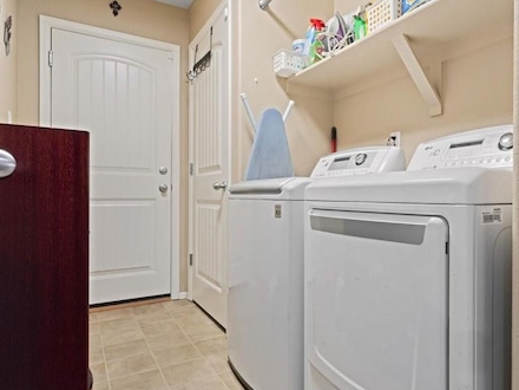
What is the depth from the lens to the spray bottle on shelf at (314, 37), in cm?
205.8
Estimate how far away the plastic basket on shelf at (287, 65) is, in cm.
211.3
